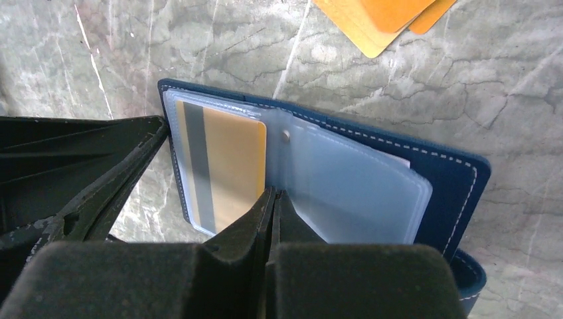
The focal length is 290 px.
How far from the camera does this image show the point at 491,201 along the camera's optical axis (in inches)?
4.29

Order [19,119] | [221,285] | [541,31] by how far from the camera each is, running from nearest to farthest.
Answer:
[221,285] → [541,31] → [19,119]

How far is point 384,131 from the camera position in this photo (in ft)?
0.374

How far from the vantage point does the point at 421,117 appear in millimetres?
107

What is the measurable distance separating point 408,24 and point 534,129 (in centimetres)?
5.3

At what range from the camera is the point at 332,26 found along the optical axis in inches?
4.17

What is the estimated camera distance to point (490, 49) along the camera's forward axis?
88 mm

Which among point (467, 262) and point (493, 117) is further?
point (467, 262)

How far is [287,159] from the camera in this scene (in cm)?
13.6

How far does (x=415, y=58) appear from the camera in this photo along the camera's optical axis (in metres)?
0.098

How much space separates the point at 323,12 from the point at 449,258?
0.111 meters

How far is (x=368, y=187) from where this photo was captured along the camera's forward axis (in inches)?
4.74

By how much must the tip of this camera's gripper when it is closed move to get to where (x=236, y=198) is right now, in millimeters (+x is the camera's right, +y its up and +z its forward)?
(-22, -4, 12)

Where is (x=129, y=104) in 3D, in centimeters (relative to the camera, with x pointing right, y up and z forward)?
(-10.1, 3.5, 18.3)

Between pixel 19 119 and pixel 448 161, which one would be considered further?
pixel 19 119

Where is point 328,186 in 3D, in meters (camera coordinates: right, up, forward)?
(0.019, -0.013, 0.130)

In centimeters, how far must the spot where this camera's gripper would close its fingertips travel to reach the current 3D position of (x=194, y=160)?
5.2

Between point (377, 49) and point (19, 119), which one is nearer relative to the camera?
point (377, 49)

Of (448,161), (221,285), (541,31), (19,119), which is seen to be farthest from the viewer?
(19,119)

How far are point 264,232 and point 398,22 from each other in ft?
0.260

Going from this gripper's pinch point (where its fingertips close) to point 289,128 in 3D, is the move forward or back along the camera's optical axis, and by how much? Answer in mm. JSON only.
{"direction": "back", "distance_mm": 21}

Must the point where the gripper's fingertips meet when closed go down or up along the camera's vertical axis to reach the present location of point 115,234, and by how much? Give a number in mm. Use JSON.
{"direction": "down", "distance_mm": 61}

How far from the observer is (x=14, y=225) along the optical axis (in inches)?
4.31

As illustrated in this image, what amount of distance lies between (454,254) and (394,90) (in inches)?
2.96

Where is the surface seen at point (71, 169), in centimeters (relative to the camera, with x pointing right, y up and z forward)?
(-9.9, -0.5, 13.1)

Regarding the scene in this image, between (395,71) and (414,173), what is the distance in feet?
0.128

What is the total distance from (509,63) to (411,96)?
2.9cm
